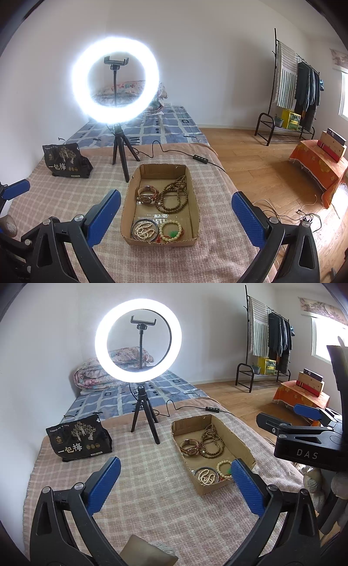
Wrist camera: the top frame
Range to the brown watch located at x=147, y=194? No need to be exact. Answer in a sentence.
I'd estimate 16 inches.
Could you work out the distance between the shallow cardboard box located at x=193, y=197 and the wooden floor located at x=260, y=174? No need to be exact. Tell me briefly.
38 inches or so.
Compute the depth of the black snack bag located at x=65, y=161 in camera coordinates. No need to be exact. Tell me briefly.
Estimated at 16 inches.
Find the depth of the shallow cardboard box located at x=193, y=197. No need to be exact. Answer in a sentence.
The camera is 14 inches from the shallow cardboard box located at x=193, y=197.
